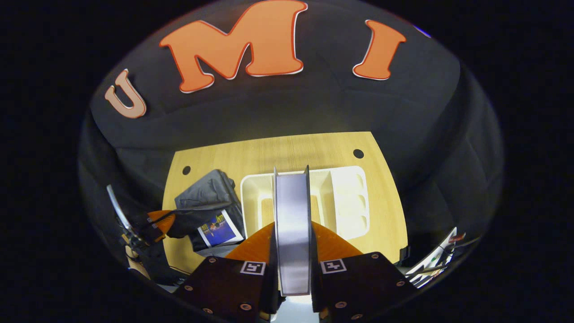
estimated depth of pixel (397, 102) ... 45.2cm
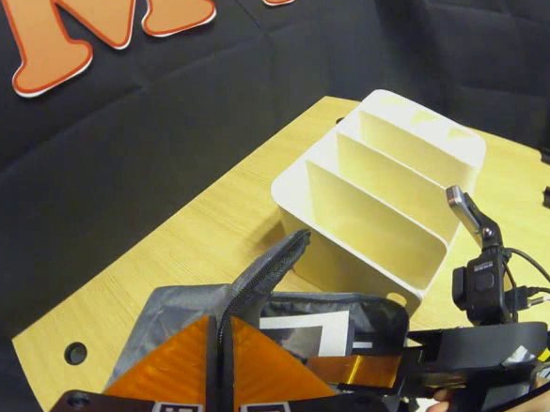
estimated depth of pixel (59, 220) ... 39.5cm
